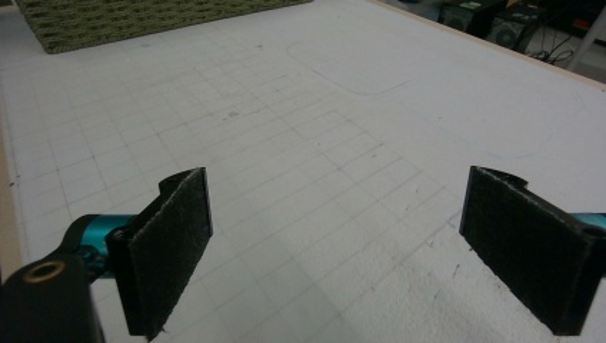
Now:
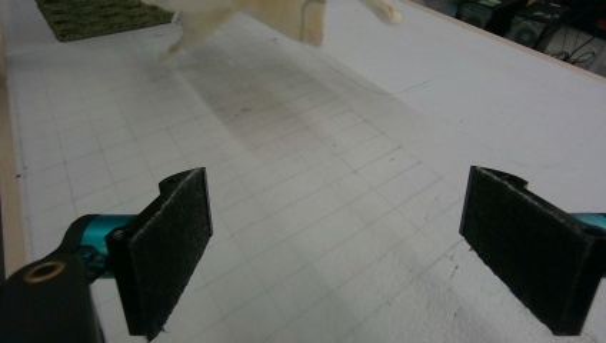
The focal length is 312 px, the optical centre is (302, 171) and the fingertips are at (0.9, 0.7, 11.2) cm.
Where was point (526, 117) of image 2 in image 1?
[502, 113]
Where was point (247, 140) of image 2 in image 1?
[236, 143]
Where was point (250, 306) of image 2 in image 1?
[241, 297]
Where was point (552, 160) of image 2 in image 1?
[525, 152]
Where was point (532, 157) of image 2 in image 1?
[506, 149]
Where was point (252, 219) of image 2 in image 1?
[241, 216]
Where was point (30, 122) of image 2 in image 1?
[21, 132]
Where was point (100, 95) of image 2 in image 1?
[90, 104]
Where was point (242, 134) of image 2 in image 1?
[229, 137]
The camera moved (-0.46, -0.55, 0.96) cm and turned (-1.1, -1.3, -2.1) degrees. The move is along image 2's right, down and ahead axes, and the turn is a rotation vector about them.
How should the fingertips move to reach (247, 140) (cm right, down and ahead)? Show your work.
Match in image 1: (236, 143)
Lens distortion: small
Without the rotation = (236, 143) rotated by (1.1, 1.3, 2.1) degrees = (244, 135)
Parallax in y = 135 - 140 = -5 px, too small to triangulate
Depth by eye ≈ 23.7 cm
Right of the camera = (x - centre x) * depth / focal length = (247 - 302) * 23.7 / 312 = -4.2 cm
Down from the camera = (y - centre y) * depth / focal length = (140 - 171) * 23.7 / 312 = -2.4 cm
Offset = (right, down, depth) - fingertips = (-4.2, -2.4, 23.7) - (0.9, 0.7, 11.2) = (-5.1, -3.1, 12.5) cm
Between the fingers? no
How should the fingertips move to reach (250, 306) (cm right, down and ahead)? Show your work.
Match in image 1: (241, 297)
Lens distortion: small
Without the rotation = (241, 297) rotated by (1.1, 1.3, 2.1) degrees = (244, 287)
Parallax in y = 287 - 306 = -19 px
Pixels from centre = 287 - 171 = 116 px
Depth = (focal length * move down - pixels from centre * move ahead) / parallax = (312 * (-0.55) - 116 * 0.96) / (-19) = (-171.6 - 111.36) / (-19) = -282.96 / (-19) = 14.9 cm
Right of the camera = (x - centre x) * depth / focal length = (250 - 302) * 14.9 / 312 = -2.5 cm
Down from the camera = (y - centre y) * depth / focal length = (306 - 171) * 14.9 / 312 = 6.4 cm
Offset = (right, down, depth) - fingertips = (-2.5, 6.4, 14.9) - (0.9, 0.7, 11.2) = (-3.4, 5.7, 3.7) cm
Between the fingers? no
